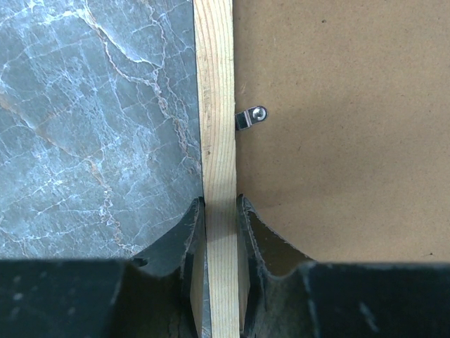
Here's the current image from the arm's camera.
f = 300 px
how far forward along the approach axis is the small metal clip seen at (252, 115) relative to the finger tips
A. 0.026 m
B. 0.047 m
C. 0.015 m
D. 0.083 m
A
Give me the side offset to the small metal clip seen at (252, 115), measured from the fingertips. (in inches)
Right: 0.6 in.
